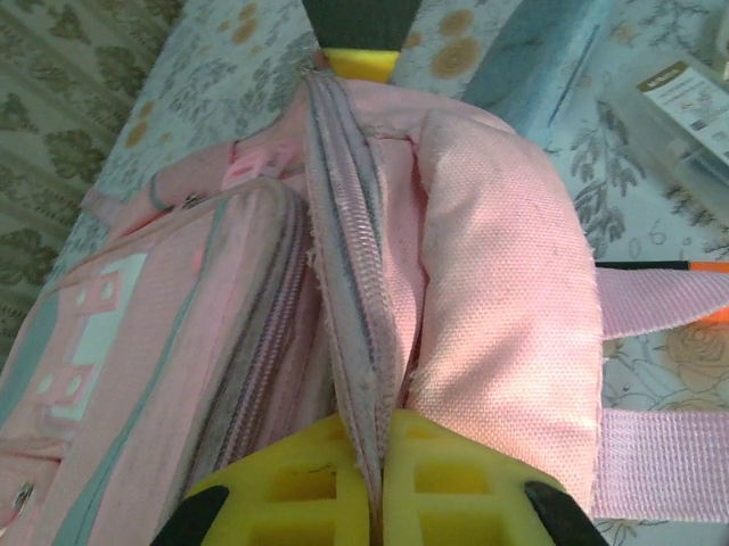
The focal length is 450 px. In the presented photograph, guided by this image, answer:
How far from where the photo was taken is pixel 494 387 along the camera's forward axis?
0.323ft

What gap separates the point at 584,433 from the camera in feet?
0.332

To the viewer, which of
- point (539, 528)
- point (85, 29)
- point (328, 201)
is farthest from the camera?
point (85, 29)

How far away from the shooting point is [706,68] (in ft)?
0.739

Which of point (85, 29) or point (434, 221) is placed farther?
point (85, 29)

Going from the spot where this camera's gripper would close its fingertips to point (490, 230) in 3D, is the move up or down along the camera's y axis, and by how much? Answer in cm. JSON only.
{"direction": "up", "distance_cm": 4.5}

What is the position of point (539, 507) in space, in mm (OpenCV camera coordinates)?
(22, 31, 57)

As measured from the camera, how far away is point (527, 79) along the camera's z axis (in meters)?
0.247

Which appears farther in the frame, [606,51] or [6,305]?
[6,305]

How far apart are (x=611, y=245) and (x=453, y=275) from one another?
157 mm

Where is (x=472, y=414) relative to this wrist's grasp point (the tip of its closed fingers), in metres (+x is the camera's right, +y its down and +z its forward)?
(0.021, -0.004, 0.003)

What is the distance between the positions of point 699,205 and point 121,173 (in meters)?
0.549

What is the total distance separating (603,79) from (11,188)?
58.3cm

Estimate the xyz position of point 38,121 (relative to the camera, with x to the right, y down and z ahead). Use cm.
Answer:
(-38.4, -17.7, 51.0)

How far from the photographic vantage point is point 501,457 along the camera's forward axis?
7.0 centimetres

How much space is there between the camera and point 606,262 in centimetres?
21.4

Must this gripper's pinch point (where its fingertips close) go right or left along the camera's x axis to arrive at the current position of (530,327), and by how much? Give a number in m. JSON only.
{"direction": "right", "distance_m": 0.037}

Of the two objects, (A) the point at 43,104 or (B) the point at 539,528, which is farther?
(A) the point at 43,104

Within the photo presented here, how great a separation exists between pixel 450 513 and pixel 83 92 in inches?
26.38

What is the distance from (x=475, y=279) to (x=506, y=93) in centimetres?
18.5

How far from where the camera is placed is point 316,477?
7.2 centimetres

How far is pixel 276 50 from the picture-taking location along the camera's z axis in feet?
1.531

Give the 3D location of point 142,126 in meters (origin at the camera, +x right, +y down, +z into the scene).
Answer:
(-0.277, -0.181, 0.541)

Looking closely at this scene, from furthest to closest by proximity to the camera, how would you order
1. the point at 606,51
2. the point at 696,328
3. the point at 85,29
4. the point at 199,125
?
1. the point at 85,29
2. the point at 199,125
3. the point at 606,51
4. the point at 696,328

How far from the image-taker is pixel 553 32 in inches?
9.99

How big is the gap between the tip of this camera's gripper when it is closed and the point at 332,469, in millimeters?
25

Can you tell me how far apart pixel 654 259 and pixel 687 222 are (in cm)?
2.4
